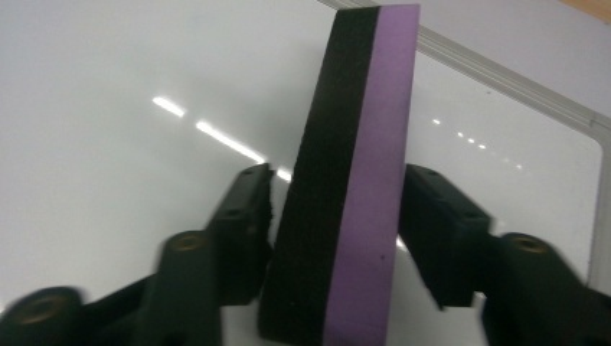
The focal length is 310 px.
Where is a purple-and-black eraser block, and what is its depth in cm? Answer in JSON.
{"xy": [324, 296], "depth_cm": 7.3}
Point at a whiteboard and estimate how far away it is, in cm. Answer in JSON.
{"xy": [117, 176], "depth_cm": 12.3}
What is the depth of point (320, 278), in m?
0.075
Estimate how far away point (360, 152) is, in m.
0.085
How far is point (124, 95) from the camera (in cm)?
13.7
